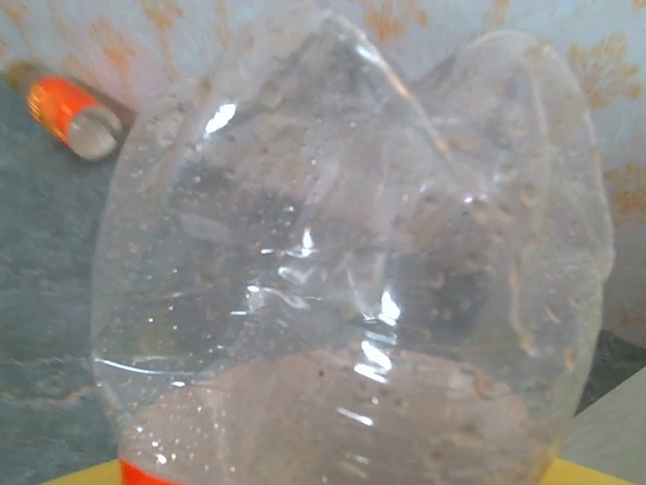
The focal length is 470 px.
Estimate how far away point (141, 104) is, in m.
0.524
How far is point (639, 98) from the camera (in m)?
0.292
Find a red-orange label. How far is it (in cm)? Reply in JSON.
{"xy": [57, 99], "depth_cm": 48.0}
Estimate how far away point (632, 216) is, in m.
0.355
